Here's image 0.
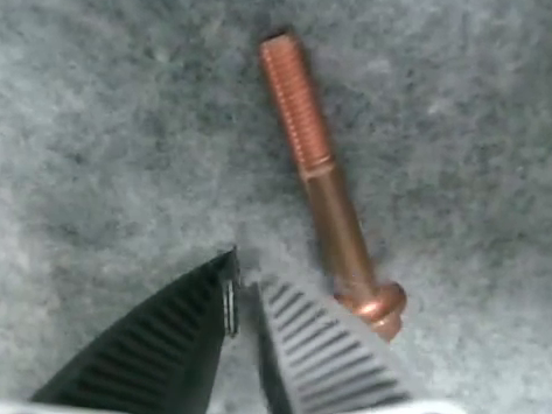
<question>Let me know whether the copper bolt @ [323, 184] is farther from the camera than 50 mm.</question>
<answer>yes</answer>
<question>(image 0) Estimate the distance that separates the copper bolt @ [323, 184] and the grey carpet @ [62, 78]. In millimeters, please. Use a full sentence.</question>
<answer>Going straight from the copper bolt @ [323, 184] to the grey carpet @ [62, 78] covers 70 mm.</answer>
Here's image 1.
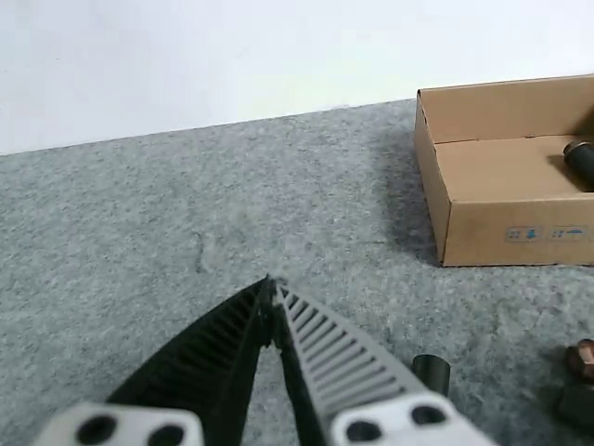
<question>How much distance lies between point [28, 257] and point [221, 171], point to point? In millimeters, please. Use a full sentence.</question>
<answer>As the crow flies, point [28, 257] to point [221, 171] is 168 mm.</answer>
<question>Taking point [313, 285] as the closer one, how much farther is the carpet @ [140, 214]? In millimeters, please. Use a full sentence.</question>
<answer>The depth of the carpet @ [140, 214] exceeds that of point [313, 285] by 88 mm.</answer>
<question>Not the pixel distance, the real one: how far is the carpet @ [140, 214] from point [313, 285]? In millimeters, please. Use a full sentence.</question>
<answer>The real-world distance between the carpet @ [140, 214] and point [313, 285] is approximately 173 mm.</answer>
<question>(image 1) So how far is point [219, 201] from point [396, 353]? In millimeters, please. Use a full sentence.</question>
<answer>Taking depth into account, point [219, 201] and point [396, 353] are 195 mm apart.</answer>
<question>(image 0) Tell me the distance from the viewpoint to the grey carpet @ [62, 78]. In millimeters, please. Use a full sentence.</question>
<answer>The camera sees the grey carpet @ [62, 78] at a depth of 128 mm.</answer>
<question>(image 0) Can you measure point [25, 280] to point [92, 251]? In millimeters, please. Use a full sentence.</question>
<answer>The distance of point [25, 280] from point [92, 251] is about 25 mm.</answer>
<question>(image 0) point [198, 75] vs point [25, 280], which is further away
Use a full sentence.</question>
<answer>Between point [25, 280] and point [198, 75], the one that lies farther from the camera is point [25, 280].</answer>
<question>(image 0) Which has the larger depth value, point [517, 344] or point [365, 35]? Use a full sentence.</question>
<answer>Between point [517, 344] and point [365, 35], the greater distance from the camera belongs to point [517, 344].</answer>
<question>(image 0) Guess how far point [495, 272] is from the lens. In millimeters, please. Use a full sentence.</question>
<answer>The camera's distance to point [495, 272] comes out to 147 mm.</answer>
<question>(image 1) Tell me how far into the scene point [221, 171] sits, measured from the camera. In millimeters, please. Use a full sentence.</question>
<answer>Measured from the camera, point [221, 171] is 385 mm away.</answer>
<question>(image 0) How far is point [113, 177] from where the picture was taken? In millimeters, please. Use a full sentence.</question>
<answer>The camera is separated from point [113, 177] by 140 mm.</answer>
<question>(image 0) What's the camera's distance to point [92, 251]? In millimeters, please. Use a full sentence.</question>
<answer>Relative to the camera, point [92, 251] sits at a depth of 152 mm.</answer>
